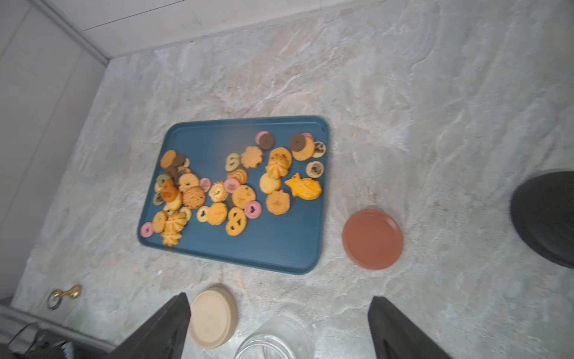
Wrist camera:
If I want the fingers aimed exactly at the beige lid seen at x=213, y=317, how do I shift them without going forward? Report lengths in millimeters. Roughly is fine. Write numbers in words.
one hundred twelve millimetres left and two hundred forty-four millimetres down
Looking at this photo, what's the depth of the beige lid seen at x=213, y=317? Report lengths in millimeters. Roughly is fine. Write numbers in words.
three hundred forty-one millimetres
